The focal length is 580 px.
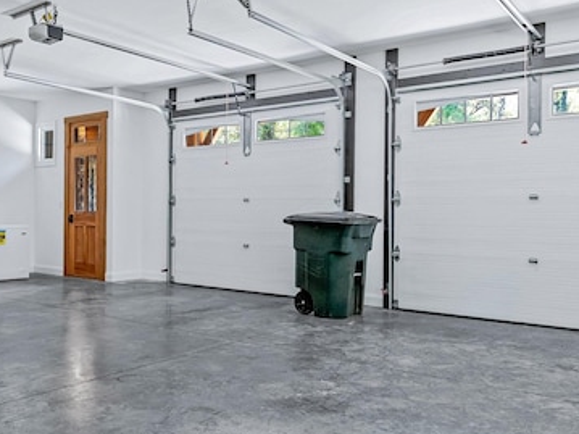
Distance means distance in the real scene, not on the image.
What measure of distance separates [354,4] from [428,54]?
1473 mm

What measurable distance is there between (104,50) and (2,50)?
3.79 ft

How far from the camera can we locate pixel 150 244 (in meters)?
8.45

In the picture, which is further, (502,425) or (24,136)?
(24,136)

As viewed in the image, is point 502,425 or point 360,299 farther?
point 360,299

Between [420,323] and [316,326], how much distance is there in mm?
1019

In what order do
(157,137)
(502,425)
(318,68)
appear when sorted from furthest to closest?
(157,137) → (318,68) → (502,425)

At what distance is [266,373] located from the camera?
3.76 metres

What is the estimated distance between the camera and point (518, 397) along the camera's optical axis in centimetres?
348

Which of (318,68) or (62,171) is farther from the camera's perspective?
(62,171)

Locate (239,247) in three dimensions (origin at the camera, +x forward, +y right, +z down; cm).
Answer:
(756, -67, 40)

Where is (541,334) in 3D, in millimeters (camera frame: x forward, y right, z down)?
(5365, 2138, 1022)

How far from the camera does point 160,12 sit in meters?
5.18

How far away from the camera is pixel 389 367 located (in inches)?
159

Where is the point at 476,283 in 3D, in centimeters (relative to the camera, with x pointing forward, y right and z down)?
(608, 182, 66)

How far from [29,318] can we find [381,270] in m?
3.71

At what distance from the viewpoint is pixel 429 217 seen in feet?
20.8

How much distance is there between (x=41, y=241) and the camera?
9110 mm

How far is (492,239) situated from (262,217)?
269 centimetres

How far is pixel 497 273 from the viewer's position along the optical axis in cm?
596

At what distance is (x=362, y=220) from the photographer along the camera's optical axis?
227 inches

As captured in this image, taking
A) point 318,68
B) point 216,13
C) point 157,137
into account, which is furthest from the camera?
point 157,137

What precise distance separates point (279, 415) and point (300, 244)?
308 cm
